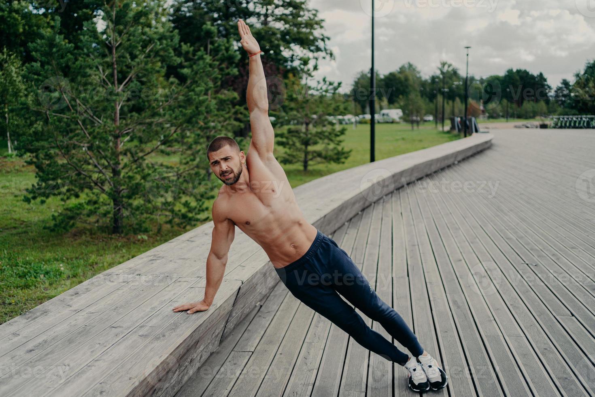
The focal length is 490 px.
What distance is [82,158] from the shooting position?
7766mm

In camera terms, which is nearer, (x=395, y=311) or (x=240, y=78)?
(x=395, y=311)

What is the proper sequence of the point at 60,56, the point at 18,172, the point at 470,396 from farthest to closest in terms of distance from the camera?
the point at 18,172 → the point at 60,56 → the point at 470,396

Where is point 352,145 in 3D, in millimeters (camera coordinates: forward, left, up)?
(29719, -3338, 3216)

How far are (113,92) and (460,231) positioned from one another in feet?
18.3

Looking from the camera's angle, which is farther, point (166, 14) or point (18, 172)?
point (166, 14)

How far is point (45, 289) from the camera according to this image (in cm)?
547

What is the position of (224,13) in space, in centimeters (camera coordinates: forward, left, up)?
(2270, 339, 853)

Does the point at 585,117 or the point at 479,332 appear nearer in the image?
the point at 479,332

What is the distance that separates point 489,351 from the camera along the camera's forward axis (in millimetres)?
3309

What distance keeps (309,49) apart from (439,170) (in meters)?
13.2

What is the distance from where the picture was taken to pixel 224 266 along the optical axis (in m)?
3.01

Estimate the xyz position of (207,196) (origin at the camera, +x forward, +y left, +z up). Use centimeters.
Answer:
(830, 153, 3)

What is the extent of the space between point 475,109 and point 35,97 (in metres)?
45.0

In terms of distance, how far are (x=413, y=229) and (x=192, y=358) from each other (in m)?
4.58

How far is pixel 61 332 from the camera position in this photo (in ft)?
9.16

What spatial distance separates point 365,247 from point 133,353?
3919mm

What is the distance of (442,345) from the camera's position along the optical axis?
3426 mm

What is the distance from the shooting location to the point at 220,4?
22062 millimetres

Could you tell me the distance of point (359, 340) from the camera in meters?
2.87

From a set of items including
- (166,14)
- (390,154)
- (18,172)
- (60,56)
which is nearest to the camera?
(60,56)

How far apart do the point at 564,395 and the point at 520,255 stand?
9.59 ft

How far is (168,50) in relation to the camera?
805cm
